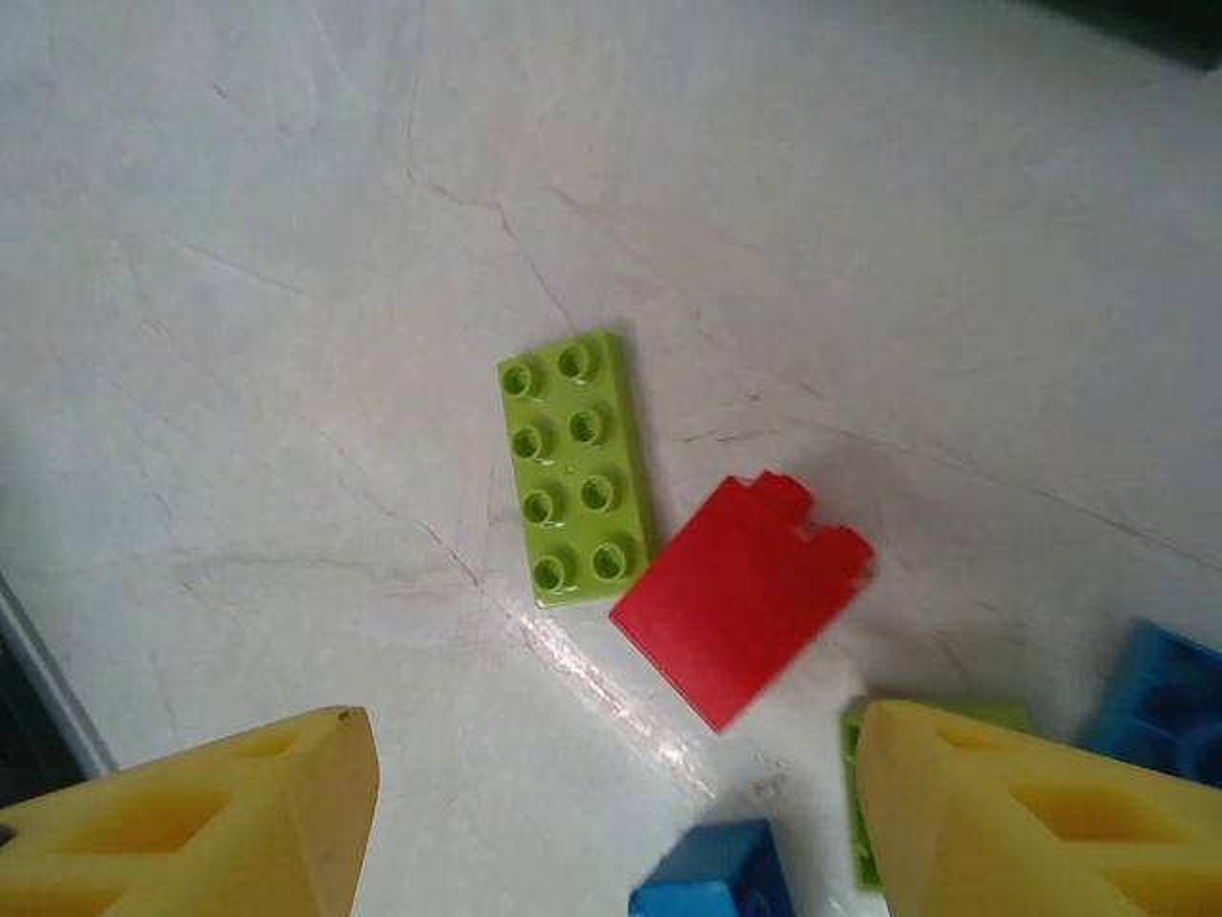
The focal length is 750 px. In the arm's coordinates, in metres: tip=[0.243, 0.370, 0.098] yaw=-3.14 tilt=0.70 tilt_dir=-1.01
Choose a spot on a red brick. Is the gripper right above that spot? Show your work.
Red brick: pixel (743, 598)
Going straight down, the gripper lands at: (727, 679)
Offset right in the image ≈ 0.003 m
Offset up in the image ≈ 0.015 m
Image right, in the arm's axes = (cos(yaw), sin(yaw)) = (cos(-3.14), sin(-3.14)) = (-1.000, -0.002)
Image up, in the arm's axes = (-sin(yaw), cos(yaw)) = (0.002, -1.000)
Move = offset right · image right + offset up · image up = 0.003 · (-1.000, -0.002) + 0.015 · (0.002, -1.000) = (-0.003, -0.015) m
New position = tip + move = (0.243, 0.370) + (-0.003, -0.015) = (0.240, 0.355) m
Distance to move = √((-0.003)² + (-0.015)²) = 0.015 m
Lined up (within 0.02 m)? 0.015 < 0.02, so yes
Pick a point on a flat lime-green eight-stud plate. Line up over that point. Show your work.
Flat lime-green eight-stud plate: pixel (575, 469)
Going straight down, the gripper lands at: (727, 679)
Offset right in the image ≈ -0.042 m
Offset up in the image ≈ 0.044 m
Image right, in the arm's axes = (cos(yaw), sin(yaw)) = (cos(-3.14), sin(-3.14)) = (-1.000, -0.002)
Image up, in the arm's axes = (-sin(yaw), cos(yaw)) = (0.002, -1.000)
Move = offset right · image right + offset up · image up = -0.042 · (-1.000, -0.002) + 0.044 · (0.002, -1.000) = (0.042, -0.044) m
New position = tip + move = (0.243, 0.370) + (0.042, -0.044) = (0.285, 0.326) m
Distance to move = √(0.042² + (-0.044)²) = 0.061 m
Already lined up (within 0.02 m)? 0.061 ≥ 0.02, so no
